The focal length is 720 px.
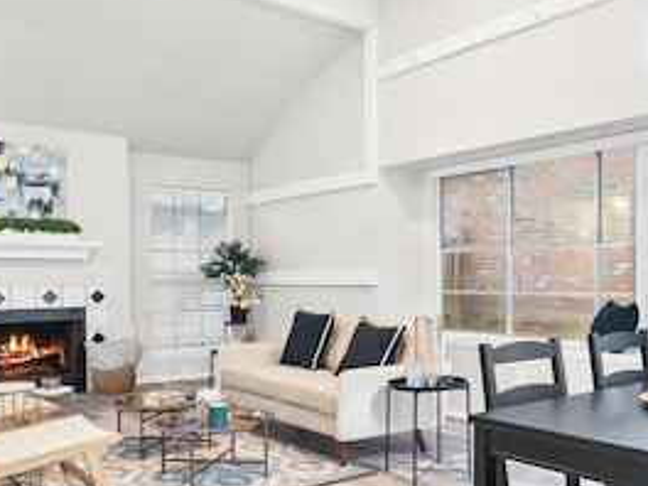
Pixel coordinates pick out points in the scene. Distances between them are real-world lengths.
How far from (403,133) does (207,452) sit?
2950 millimetres

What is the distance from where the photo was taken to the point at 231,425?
4182 mm

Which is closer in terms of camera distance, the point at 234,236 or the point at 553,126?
the point at 553,126

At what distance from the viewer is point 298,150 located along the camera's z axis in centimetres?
761

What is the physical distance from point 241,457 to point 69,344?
3626 millimetres

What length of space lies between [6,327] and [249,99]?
3.16m

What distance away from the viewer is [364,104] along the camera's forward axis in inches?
257

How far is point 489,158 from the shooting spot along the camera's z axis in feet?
18.3

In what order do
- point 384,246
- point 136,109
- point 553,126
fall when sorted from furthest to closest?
point 136,109 > point 384,246 > point 553,126

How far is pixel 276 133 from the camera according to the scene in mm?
8038

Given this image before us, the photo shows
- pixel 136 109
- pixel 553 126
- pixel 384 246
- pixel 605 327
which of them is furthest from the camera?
pixel 136 109

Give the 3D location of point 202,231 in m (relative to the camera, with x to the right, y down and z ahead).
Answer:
(-1.27, -0.10, 8.58)

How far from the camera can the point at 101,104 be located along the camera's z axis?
24.2ft

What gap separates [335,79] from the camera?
23.0 feet

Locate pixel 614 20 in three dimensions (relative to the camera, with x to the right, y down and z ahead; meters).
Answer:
(1.80, -1.38, 4.25)

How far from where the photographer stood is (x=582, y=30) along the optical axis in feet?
14.7

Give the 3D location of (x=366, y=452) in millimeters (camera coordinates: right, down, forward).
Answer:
(304, 1393, 4707)

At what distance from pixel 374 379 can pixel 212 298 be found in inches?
173

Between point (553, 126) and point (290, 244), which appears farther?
point (290, 244)

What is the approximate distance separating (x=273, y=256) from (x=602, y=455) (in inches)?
260

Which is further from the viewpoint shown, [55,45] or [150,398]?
[55,45]

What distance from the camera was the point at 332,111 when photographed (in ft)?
23.1

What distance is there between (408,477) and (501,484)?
2172 millimetres
